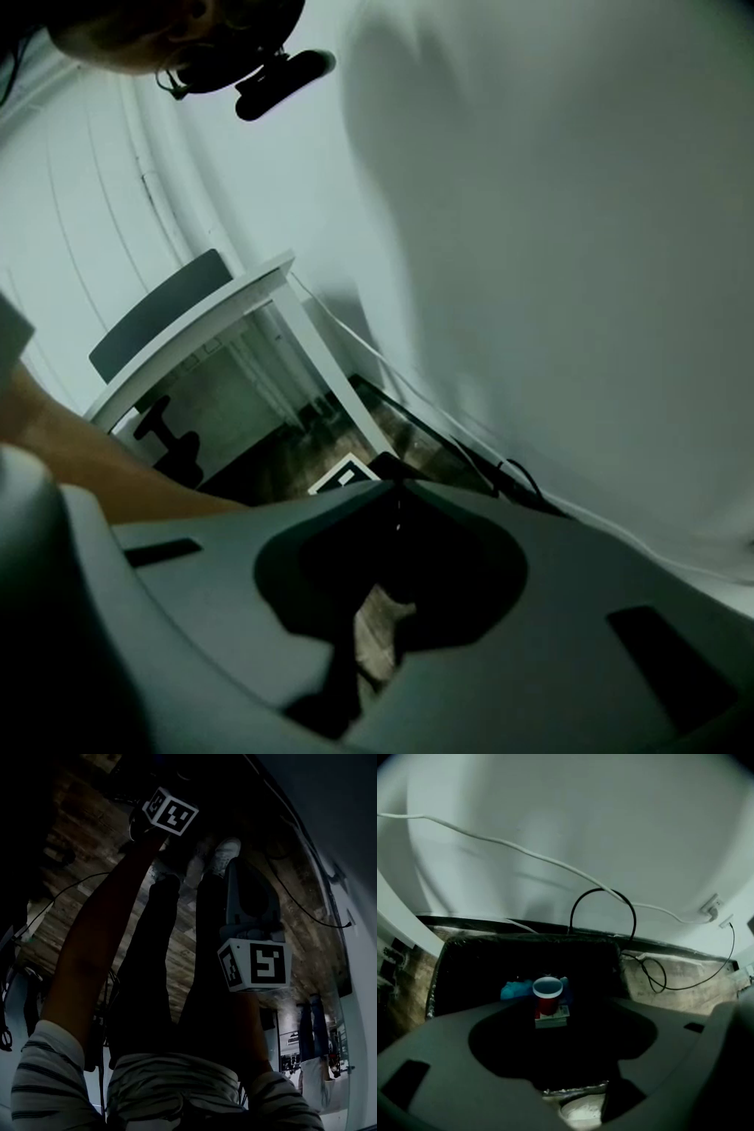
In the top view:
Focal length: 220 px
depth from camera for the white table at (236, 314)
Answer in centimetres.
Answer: 44.7
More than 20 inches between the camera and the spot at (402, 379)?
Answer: yes
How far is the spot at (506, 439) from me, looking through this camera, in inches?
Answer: 16.8
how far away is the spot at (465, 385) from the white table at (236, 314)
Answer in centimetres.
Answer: 51.4
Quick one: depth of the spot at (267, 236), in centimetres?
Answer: 98.3
